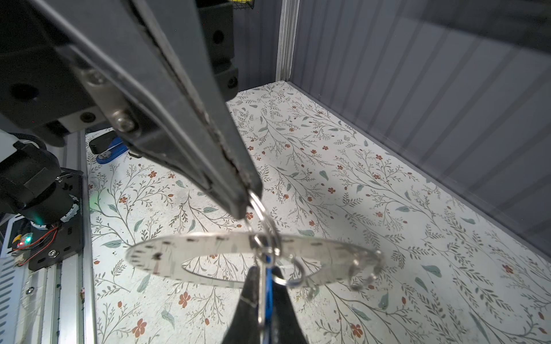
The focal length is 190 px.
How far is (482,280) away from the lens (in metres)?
0.338

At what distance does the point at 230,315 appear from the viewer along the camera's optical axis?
0.955 feet

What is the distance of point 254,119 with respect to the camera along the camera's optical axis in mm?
630

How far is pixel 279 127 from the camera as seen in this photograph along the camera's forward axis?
60.7 cm

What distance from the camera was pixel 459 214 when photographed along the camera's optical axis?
1.392 feet

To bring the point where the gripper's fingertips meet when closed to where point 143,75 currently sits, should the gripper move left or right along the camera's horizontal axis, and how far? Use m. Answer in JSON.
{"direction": "left", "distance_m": 0.031}

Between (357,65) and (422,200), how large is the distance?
39.8 cm

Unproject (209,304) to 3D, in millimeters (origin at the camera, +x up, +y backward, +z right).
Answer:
(-199, -299, -87)

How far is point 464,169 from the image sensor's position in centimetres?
45.7

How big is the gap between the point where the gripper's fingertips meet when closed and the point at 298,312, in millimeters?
263

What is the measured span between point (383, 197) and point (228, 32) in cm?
47.1

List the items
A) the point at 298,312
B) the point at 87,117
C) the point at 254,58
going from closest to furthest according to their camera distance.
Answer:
the point at 87,117 < the point at 298,312 < the point at 254,58

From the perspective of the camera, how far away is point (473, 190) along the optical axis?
45.6cm

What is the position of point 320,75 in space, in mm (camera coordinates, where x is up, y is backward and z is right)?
(321, -716, 204)

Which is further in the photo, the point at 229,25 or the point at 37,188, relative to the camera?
the point at 37,188

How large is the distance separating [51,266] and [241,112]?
54.5cm

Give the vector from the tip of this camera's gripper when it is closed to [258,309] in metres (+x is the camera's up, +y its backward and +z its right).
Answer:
(0.005, 0.028, -0.001)

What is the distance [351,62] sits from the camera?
59.8 cm

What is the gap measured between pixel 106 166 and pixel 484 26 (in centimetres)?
84.1

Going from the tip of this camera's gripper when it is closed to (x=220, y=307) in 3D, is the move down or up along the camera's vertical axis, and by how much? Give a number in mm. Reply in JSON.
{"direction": "down", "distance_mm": 151}

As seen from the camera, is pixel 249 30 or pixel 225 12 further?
pixel 249 30

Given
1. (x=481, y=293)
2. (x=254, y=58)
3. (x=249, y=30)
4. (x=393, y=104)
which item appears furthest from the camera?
(x=254, y=58)

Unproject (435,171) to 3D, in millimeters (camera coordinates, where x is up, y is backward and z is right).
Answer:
(-10, -508, 448)

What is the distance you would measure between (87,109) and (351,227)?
423 millimetres

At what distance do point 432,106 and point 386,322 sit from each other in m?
0.454

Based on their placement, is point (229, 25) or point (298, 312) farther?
point (298, 312)

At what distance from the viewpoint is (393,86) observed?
1.711 feet
